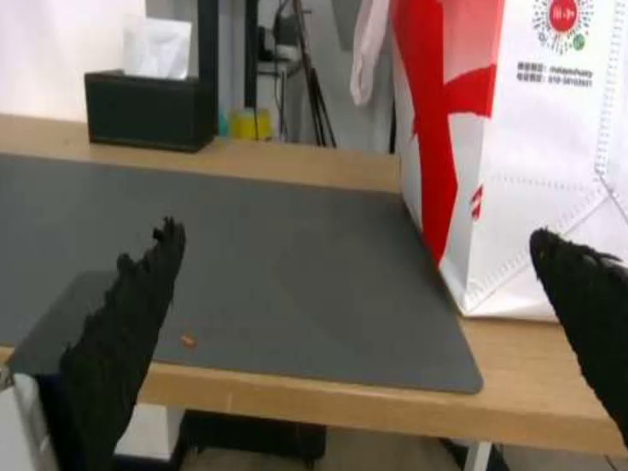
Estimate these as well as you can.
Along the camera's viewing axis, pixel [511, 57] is 31.0 cm out.
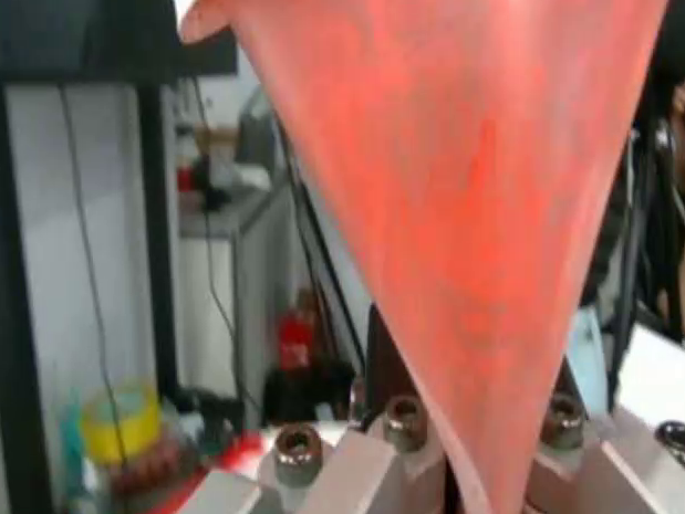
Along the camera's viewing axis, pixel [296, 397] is 219.8 cm out.
